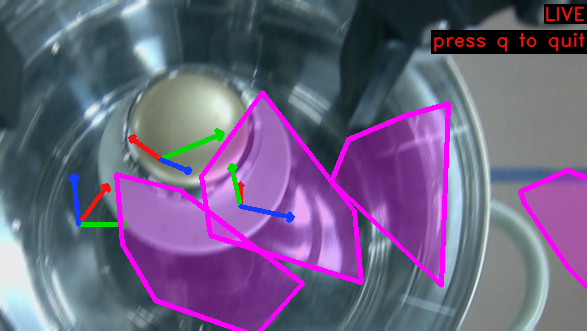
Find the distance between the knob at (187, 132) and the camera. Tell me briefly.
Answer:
Somewhere near 16.0 cm.
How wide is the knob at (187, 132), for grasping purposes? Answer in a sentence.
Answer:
I'd put it at 3.8 cm.
